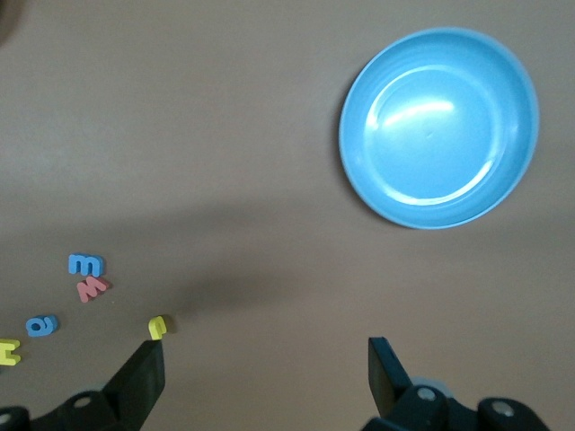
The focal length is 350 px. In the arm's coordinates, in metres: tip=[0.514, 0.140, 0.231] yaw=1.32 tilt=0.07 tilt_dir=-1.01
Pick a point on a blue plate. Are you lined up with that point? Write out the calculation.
Blue plate: at (440, 123)
Spot straight below the gripper: (287, 235)
Error right in the image: about 0.164 m
Error up in the image: about 0.121 m
Image right, in the arm's axes = (cos(yaw), sin(yaw)) = (cos(1.32), sin(1.32)) = (0.248, 0.969)
Image up, in the arm's axes = (-sin(yaw), cos(yaw)) = (-0.969, 0.248)
Move = error right * image right + error up * image up = 0.164 * (0.248, 0.969) + 0.121 * (-0.969, 0.248) = (-0.077, 0.189) m
New position = tip + move = (0.514, 0.140) + (-0.077, 0.189) = (0.437, 0.329) m
Length of the move = sqrt((-0.077)^2 + 0.189^2) = 0.204 m
Lined up (within 0.02 m)? 0.204 >= 0.02, so no
